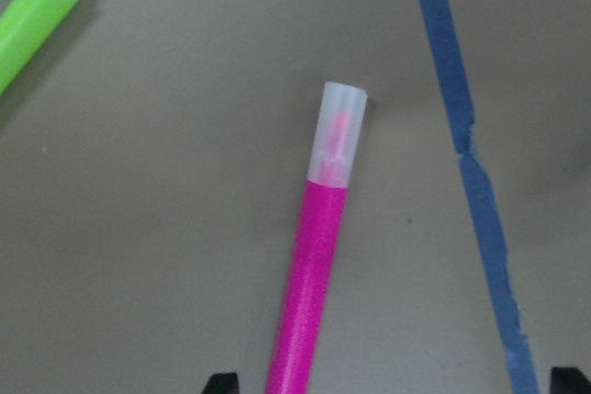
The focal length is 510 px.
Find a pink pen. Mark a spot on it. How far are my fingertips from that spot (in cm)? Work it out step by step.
Where the fingertips would meet: at (391, 382), depth ≈ 16.0 cm
Pink pen: at (343, 108), depth ≈ 17.5 cm
Ahead = object depth - fingertip depth = 17.5 - 16.0 = 1.5 cm
Right of the fingertips ≈ -1.5 cm
Down from the fingertips ≈ -8.9 cm
Total distance = sqrt(ahead^2 + right^2 + down^2) = sqrt(1.5^2 + (-1.5)^2 + (-8.9)^2) = 9.1 cm
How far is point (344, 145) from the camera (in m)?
0.176
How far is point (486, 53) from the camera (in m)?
0.179
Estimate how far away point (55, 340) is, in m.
0.205
